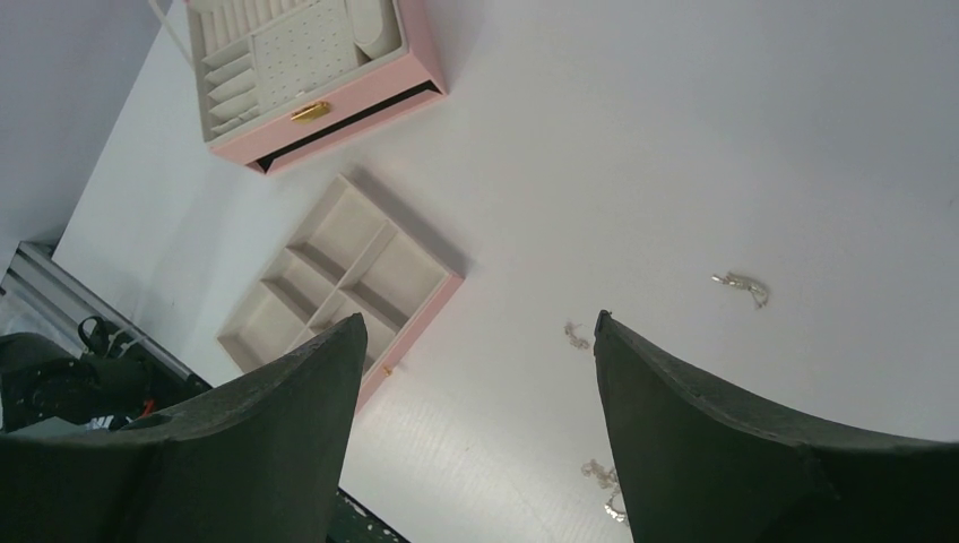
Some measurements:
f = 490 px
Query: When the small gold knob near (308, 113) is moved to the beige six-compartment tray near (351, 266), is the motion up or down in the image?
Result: Down
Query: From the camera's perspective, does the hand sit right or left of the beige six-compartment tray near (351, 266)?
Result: Right
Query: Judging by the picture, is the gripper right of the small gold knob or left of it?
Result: Right
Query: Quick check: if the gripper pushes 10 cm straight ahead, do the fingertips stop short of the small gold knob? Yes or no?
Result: Yes
